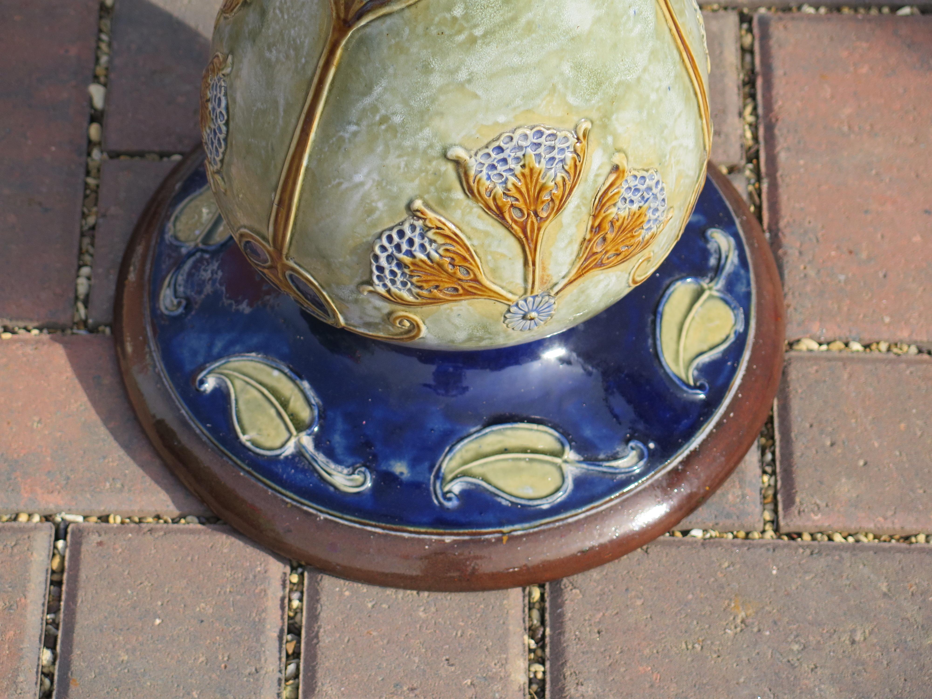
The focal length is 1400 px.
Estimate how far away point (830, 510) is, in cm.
73.3
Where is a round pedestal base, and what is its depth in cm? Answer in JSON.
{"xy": [447, 417], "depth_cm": 69.5}
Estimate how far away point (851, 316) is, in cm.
77.4
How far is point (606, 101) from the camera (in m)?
0.549
